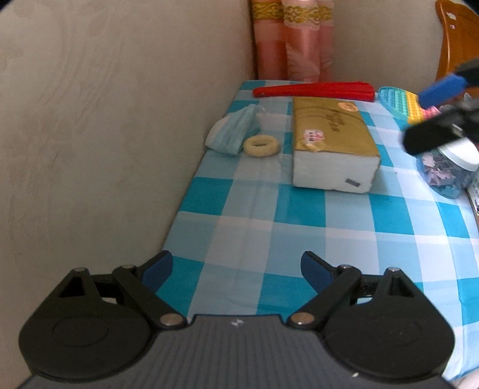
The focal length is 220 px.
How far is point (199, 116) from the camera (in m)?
0.289
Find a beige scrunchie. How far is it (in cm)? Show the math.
Location: (258, 145)
Edge pixels: (243, 148), (279, 143)
Size in the image = √((279 − 243)² + (148 − 143)²) = 36 px
Real size ≈ 4.9 cm
Distance = focal length × real size / size in the image = 220 × 4.9 / 36 = 29.9 cm
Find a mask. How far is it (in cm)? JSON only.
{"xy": [227, 137], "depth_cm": 30.4}
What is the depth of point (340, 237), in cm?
20.8
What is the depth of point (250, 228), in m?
0.229
